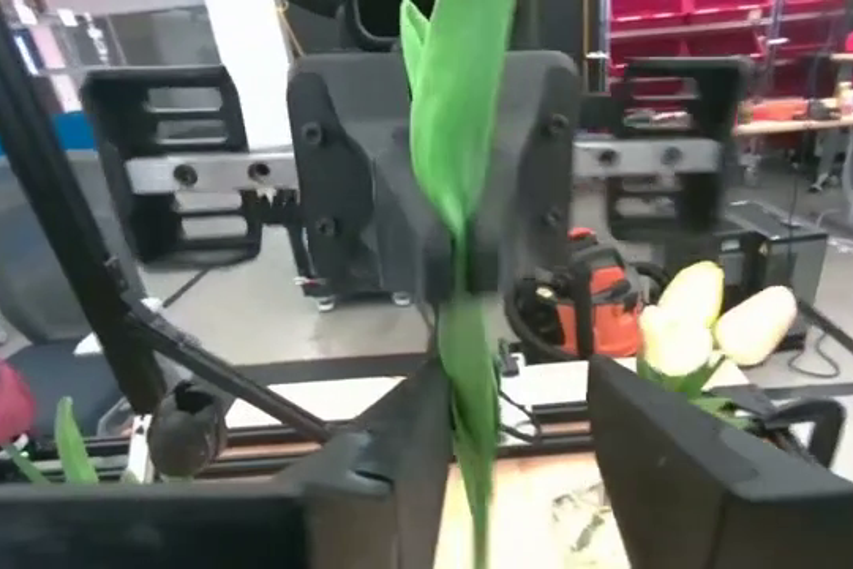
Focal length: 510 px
Give the vertical distance between the gripper's pointing direction and the dark maroon tulip at (x=0, y=397) in the hand-mounted camera view. Measure in m. Reply in plain English.
Answer:
For the arm to point straight at the dark maroon tulip at (x=0, y=397), its up/down shift in the gripper's own frame is 0.093m down.
Please say distance from gripper finger tip until the cream tulip at (x=751, y=329). Measure in m. Reply in plain English.
Answer:
The gap between the jaw tips and the cream tulip at (x=751, y=329) is about 0.221m.
What's the remaining forward stroke to the yellow tulip at (x=691, y=294), in m? Reply in plain English.
Answer:
Looking down the gripper's axis, the fingertips are behind the yellow tulip at (x=691, y=294) by 0.186m.
Work out how far left or right the dark maroon tulip at (x=0, y=397) is from the claw. Measure in m. Reply in plain English.
Answer:
To be in line with the dark maroon tulip at (x=0, y=397), the fingertips should slide 0.261m to the left.
In the left-right direction, how far is the yellow tulip at (x=691, y=294) from the fingers, in m? Reply in plain English.
Answer:
Seen from the wrist camera, the yellow tulip at (x=691, y=294) is offset from the fingertips by 0.118m to the right.
In gripper-forward terms, how far away is the dark maroon tulip at (x=0, y=397) from the tips, in m? Reply in plain English.
Answer:
The gripper's remaining advance to be level with the dark maroon tulip at (x=0, y=397) is 0.133m.
